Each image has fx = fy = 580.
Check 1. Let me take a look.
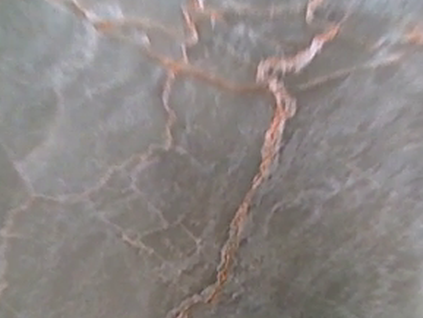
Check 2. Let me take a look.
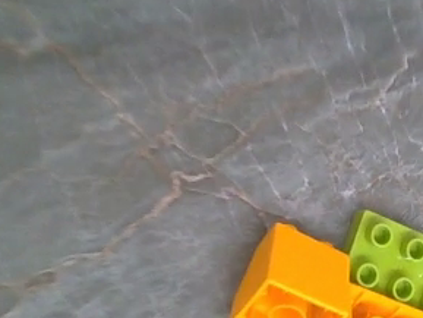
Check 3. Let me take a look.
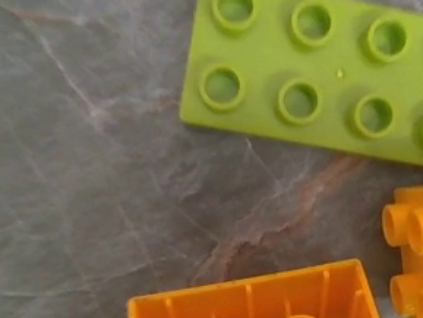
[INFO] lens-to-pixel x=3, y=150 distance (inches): 5.1
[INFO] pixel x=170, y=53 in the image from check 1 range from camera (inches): 3.8
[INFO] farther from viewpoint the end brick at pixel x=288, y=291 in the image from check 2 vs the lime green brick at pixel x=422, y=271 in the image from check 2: lime green brick
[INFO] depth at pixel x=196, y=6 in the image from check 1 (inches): 3.7
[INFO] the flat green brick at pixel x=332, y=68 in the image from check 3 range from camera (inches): 4.8
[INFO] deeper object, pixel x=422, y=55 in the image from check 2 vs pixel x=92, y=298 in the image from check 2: pixel x=422, y=55 in the image from check 2
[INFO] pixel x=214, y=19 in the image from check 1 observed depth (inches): 3.7
